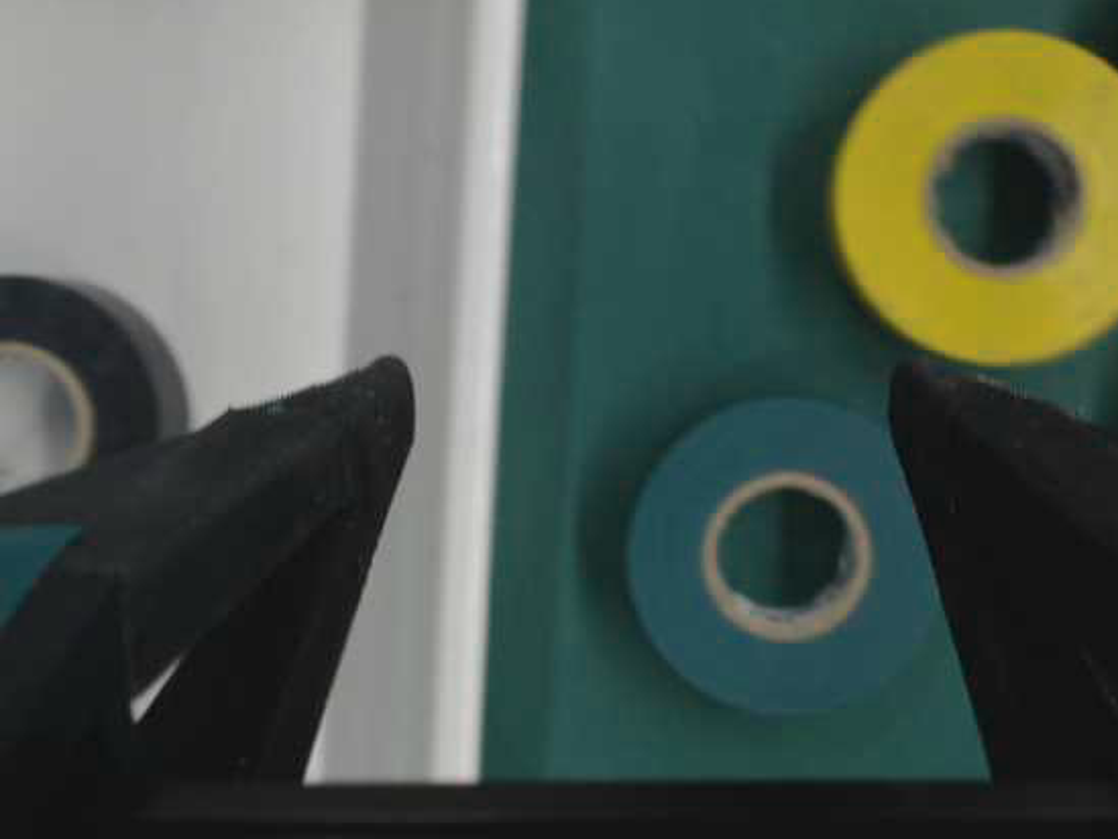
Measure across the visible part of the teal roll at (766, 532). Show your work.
Actual size ~ 7.1 cm
Edges: (725, 409), (825, 709)
Size in the image = sqrt((825 - 725)**2 + (709 - 409)**2) = 316 px
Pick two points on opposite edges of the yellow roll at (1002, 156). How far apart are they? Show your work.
Actual size ~ 7.5 cm
Edges: (1002, 31), (1002, 363)
Size in the image = 363 - 31 = 332 px
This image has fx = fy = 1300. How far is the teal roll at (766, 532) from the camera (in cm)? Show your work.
Depth = focal length * actual size / size in the image = 1300 * 7.1 / 316 = 29.2 cm
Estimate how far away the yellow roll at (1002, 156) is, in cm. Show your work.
Depth = focal length * actual size / size in the image = 1300 * 7.5 / 332 = 29.4 cm
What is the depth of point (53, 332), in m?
0.288
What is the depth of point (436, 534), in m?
0.282
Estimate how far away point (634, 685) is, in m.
0.312
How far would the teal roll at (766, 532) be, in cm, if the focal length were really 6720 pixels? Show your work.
Depth = focal length * actual size / size in the image = 6720 * 7.1 / 316 = 151.0 cm
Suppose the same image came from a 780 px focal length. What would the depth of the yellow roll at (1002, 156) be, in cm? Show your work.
Depth = focal length * actual size / size in the image = 780 * 7.5 / 332 = 17.6 cm
